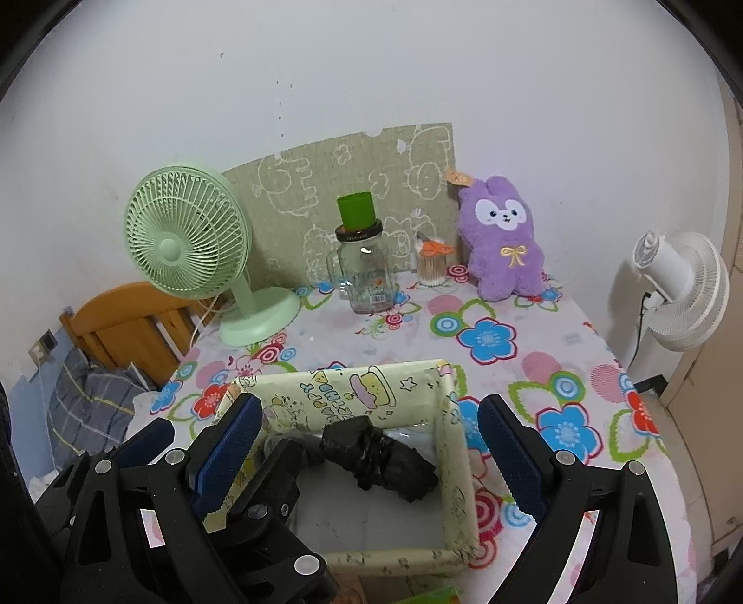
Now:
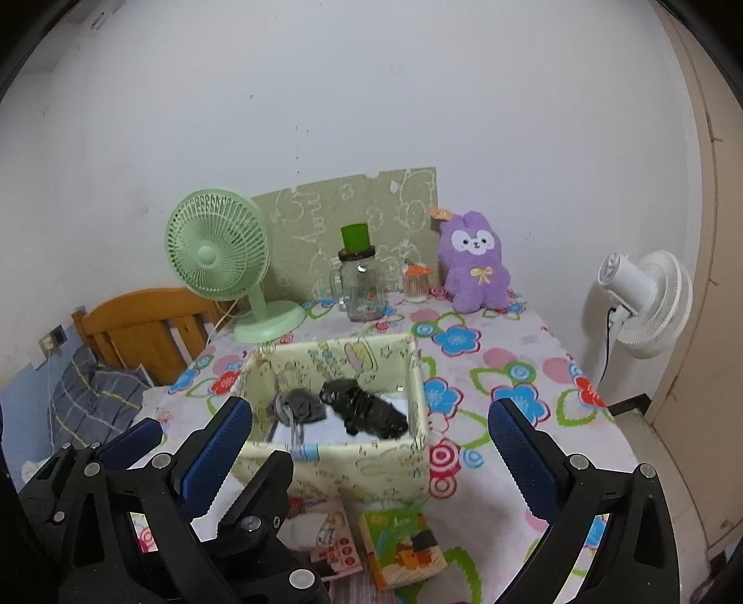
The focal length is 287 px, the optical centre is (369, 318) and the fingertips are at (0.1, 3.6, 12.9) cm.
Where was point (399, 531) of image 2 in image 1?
out of view
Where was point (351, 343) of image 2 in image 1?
[358, 374]
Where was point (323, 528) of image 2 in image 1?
out of view
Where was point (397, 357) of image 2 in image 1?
[423, 388]
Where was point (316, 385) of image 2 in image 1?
[316, 423]
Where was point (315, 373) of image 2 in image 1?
[312, 409]
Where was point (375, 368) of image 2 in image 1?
[393, 403]
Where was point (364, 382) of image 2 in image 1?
[378, 418]
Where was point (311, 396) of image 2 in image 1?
[309, 444]
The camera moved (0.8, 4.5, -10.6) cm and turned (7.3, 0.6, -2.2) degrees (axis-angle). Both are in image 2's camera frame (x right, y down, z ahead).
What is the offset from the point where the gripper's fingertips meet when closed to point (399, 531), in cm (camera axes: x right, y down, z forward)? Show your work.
Match in image 1: out of view, so can't triangulate
Depth ≈ 18.2 cm
Right of the camera ≈ 2.4 cm
Down from the camera ≈ 17.0 cm
Offset = (right, down, depth) − fingertips = (2.4, 17.0, 18.2) − (0.1, 3.6, 12.9) = (2.3, 13.4, 5.3) cm
Would the fingertips close on that exact spot? no
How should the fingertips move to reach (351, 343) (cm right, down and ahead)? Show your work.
Match in image 1: (358, 374)
Lens distortion: small
With the camera's turn undone = (358, 374) rotated by (-7.3, -0.6, 2.2) degrees = (352, 413)
Shift in y = 413 − 343 = 70 px
Pixels from centre = 413 − 318 = 95 px
Depth = (focal length × move down − pixels from centre × move ahead) / shift = (287 × 4.5 − 95 × (-10.6)) / 70 = (1291.5 − (-1007)) / 70 = 2298.5 / 70 = 32.8 cm
Right of the camera = (x − centre x) × depth / focal length = (351 − 369) × 32.8 / 287 = -2.1 cm
Down from the camera = (y − centre y) × depth / focal length = (343 − 318) × 32.8 / 287 = 2.9 cm
Offset = (right, down, depth) − fingertips = (-2.1, 2.9, 32.8) − (0.1, 3.6, 12.9) = (-2.2, -0.7, 19.9) cm
Would the fingertips close on that exact spot? no
